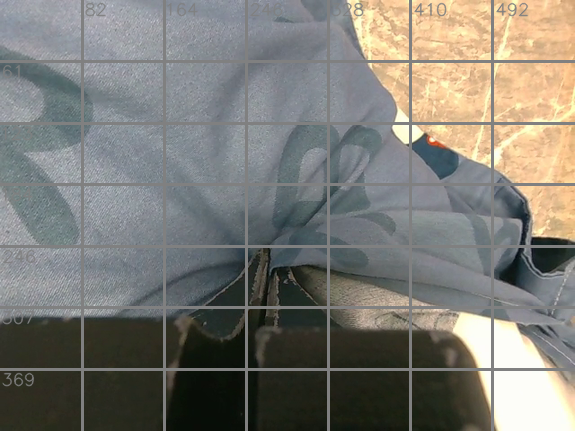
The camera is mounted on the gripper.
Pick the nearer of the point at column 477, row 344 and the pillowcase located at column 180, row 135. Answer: pillowcase located at column 180, row 135
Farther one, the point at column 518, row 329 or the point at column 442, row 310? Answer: point at column 518, row 329
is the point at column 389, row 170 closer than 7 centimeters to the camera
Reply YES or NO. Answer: NO.
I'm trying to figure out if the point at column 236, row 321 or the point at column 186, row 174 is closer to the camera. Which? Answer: point at column 236, row 321
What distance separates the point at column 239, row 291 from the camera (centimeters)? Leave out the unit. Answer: 9.9
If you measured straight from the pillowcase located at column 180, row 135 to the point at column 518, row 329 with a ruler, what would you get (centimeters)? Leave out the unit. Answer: 18.8
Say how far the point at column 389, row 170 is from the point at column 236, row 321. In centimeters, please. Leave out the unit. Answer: 11.3
